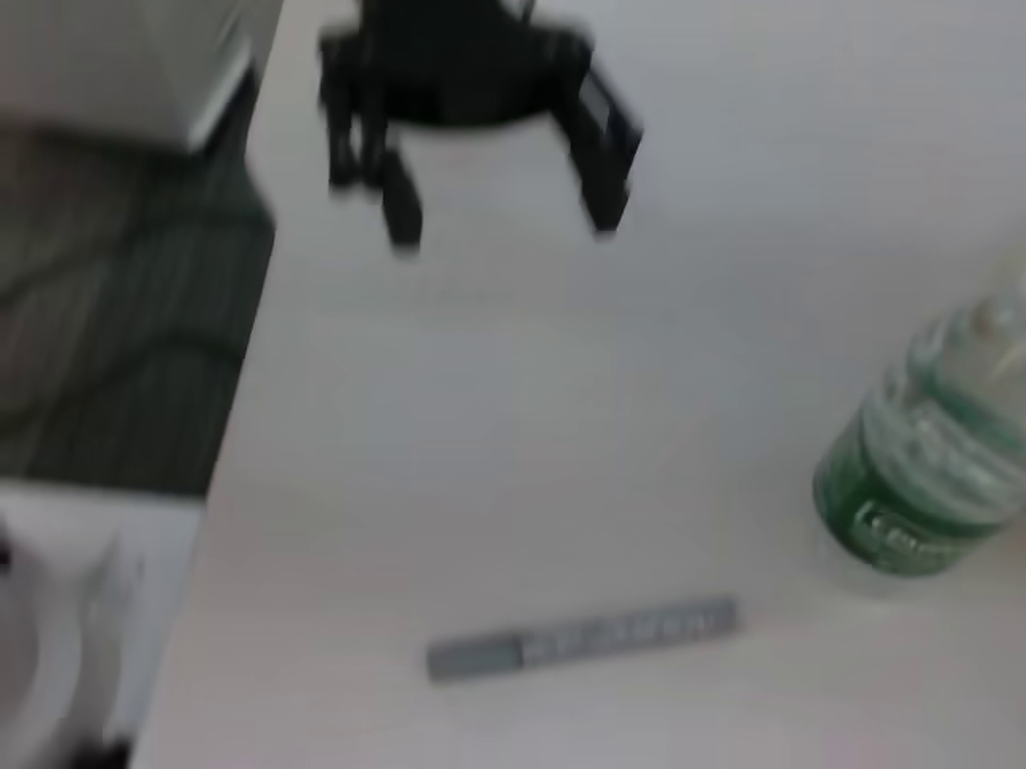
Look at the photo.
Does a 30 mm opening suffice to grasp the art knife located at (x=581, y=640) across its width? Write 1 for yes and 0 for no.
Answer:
1
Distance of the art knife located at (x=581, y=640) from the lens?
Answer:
352 mm
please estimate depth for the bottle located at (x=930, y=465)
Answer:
288 mm
